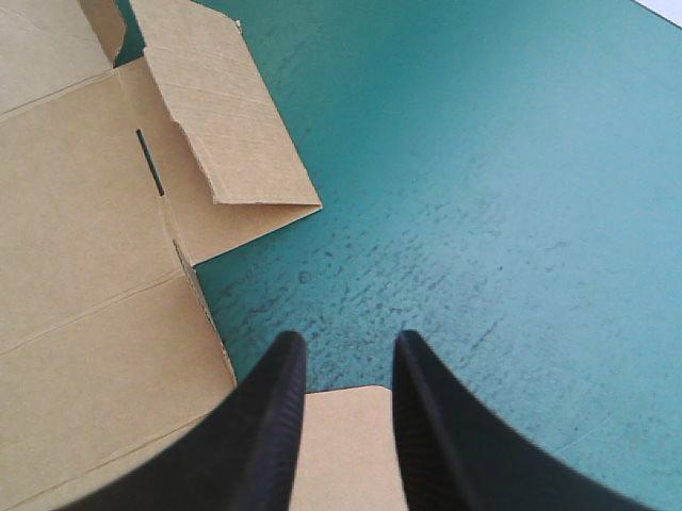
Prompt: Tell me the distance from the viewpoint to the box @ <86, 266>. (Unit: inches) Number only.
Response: 15.0

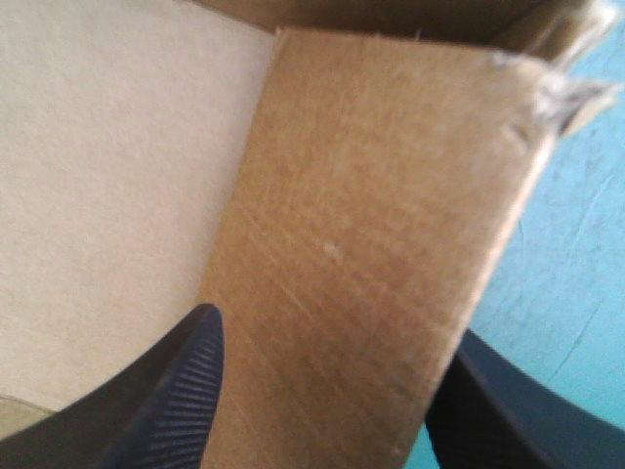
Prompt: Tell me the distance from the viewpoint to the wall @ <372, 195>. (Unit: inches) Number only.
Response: 4.3

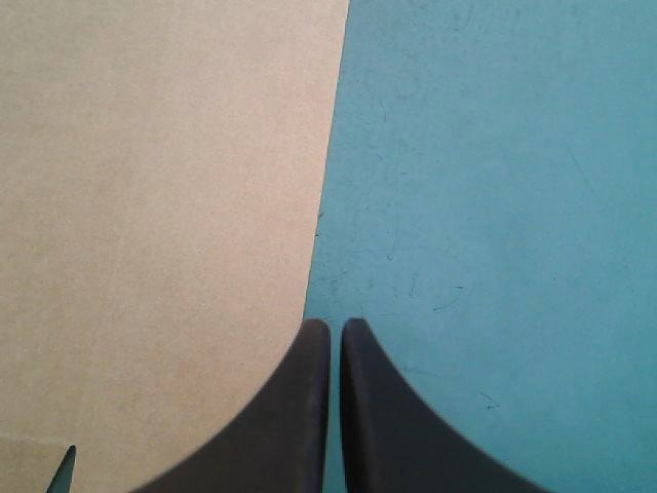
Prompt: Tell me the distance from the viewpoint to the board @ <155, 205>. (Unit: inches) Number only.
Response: 10.8

